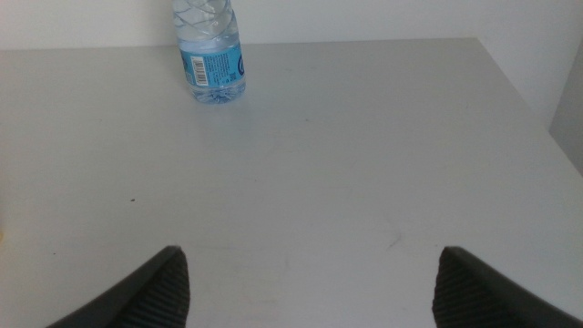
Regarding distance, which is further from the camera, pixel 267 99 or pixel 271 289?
pixel 267 99

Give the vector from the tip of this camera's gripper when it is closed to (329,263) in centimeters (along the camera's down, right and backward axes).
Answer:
(3.8, 1.9, -16.7)

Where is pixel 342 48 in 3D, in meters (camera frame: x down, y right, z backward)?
(-0.161, 0.071, -0.577)

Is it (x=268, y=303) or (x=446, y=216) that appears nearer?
(x=268, y=303)

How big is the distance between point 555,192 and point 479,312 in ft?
0.95

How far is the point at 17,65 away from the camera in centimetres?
58.5

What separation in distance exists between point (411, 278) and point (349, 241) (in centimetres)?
4.9

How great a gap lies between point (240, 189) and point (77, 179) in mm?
151

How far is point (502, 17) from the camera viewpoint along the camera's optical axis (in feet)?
1.83

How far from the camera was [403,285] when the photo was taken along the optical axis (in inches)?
10.61

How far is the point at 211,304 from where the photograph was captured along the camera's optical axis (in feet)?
0.87

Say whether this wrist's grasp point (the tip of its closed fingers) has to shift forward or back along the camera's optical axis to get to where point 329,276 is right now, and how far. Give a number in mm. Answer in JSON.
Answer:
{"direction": "forward", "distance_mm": 159}

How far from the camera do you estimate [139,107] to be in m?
0.47

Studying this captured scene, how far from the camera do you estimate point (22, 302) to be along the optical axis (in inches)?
10.68

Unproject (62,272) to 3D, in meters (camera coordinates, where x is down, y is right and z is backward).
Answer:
(0.076, -0.160, -0.290)

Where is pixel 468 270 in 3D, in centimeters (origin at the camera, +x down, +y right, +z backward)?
(2.5, 4.2, -9.9)

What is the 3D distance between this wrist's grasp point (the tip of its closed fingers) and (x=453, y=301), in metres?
0.04

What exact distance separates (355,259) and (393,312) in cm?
4.5

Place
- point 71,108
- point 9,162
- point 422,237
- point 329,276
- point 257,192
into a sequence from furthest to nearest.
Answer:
point 71,108 > point 9,162 > point 257,192 > point 422,237 > point 329,276

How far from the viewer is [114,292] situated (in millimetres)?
88

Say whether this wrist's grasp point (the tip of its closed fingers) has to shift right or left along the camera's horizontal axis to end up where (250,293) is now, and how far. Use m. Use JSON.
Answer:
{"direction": "left", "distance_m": 0.034}

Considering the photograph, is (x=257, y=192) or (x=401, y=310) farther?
(x=257, y=192)

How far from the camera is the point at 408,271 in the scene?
278 mm

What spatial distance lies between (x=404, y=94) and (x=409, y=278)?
25.2 centimetres

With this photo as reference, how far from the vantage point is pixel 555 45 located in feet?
1.89

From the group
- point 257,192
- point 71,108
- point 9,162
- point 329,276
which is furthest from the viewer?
point 71,108

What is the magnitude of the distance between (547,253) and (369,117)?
207 mm
